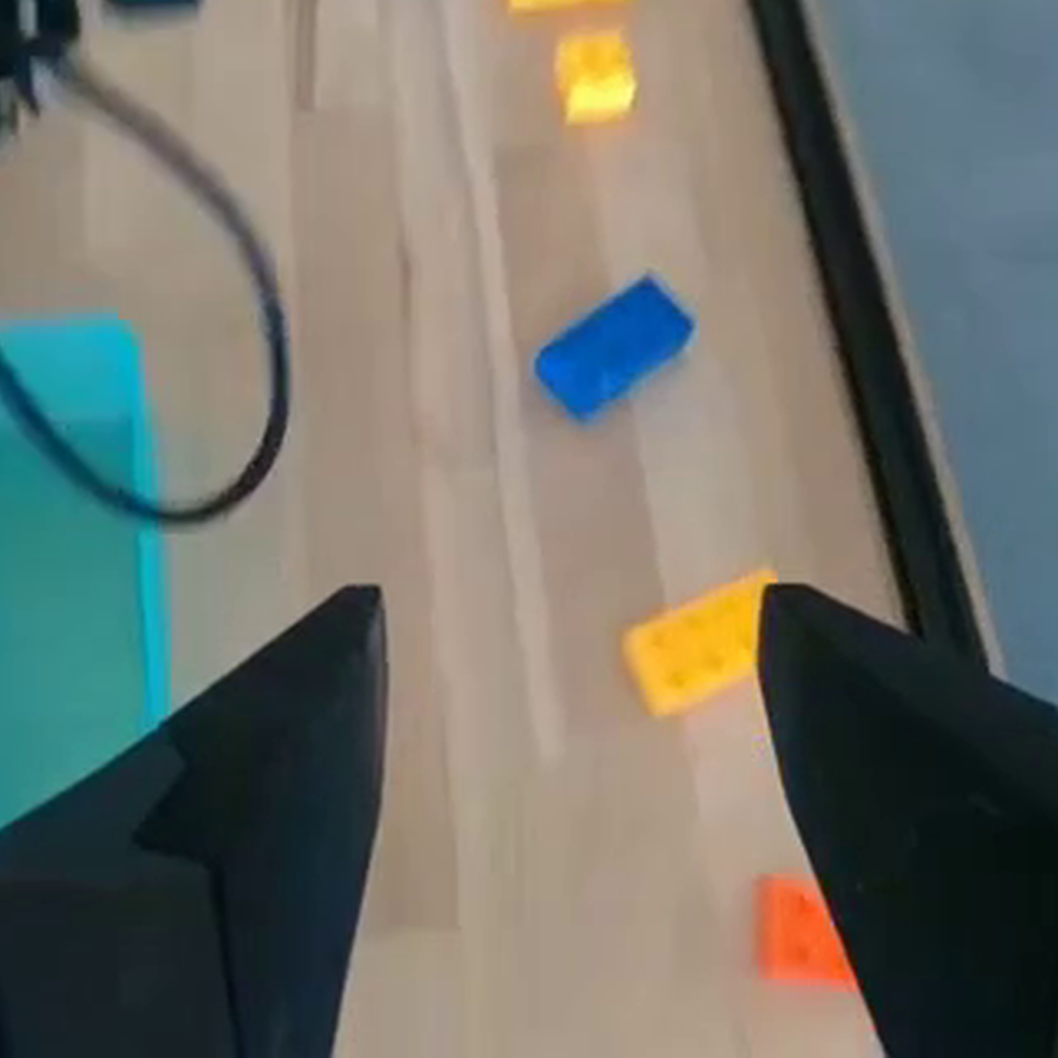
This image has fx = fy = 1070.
What is the length of the blue block at (631, 334) at its widest or tallest, whichever is longer?
a) 31 millimetres b) 14 millimetres c) 68 millimetres d) 148 millimetres
Answer:
c
Do you think the square orange block at (594, 57) or the yellow block at (697, 644) is closer to the camera?
a) the square orange block b) the yellow block
Answer:
b
With the gripper opened to 70 millimetres, will the blue block at (631, 334) fit between the fingers?
a) Yes b) No
Answer:
a
Tell me how far into the scene the blue block at (631, 334) sits, measured from the camera.
a) 460 millimetres b) 838 millimetres
Answer:
a
